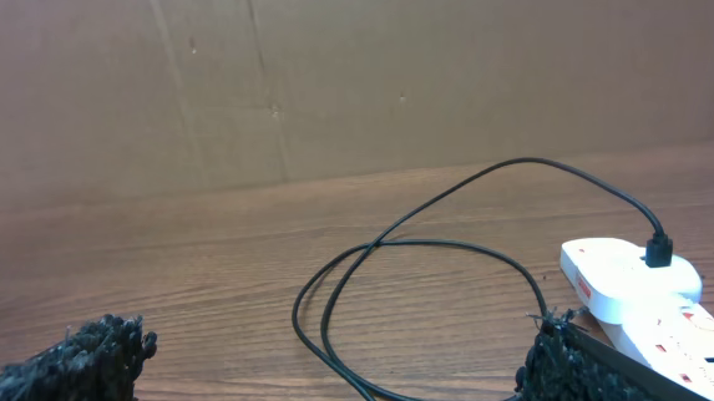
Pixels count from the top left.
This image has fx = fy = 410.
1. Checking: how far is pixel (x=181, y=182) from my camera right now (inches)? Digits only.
26.3
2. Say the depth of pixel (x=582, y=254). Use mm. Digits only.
353
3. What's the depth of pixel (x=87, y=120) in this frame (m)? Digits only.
0.630
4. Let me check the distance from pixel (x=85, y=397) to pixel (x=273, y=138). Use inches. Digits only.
22.5
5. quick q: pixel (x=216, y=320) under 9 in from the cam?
no
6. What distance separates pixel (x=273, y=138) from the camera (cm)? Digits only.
62.6
